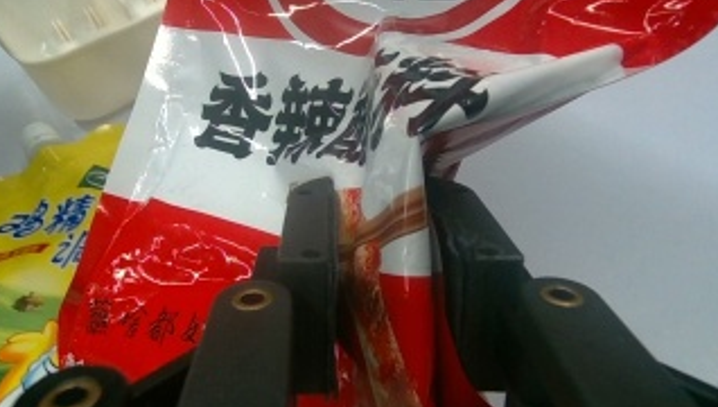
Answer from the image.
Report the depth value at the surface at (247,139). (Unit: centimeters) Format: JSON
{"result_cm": 13.0}
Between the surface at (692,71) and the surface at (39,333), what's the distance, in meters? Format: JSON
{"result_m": 0.334}
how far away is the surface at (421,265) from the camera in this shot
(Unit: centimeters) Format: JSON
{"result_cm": 7.8}
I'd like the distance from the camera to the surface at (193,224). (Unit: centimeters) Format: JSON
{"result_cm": 11.9}
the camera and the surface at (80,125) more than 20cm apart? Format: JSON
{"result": true}
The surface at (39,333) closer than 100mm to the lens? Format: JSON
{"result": false}
